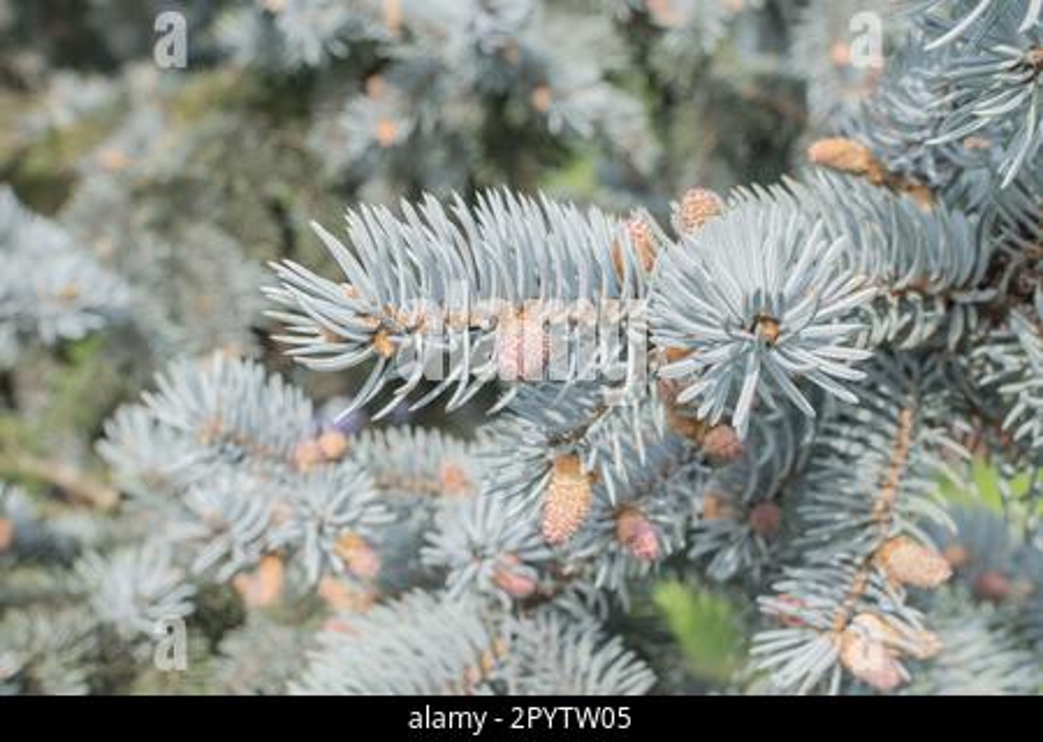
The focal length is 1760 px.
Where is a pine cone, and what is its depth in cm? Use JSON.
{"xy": [566, 499], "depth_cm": 43.2}
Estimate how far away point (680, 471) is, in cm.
49.2
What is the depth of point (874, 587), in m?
0.49
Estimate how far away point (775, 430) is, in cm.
51.8
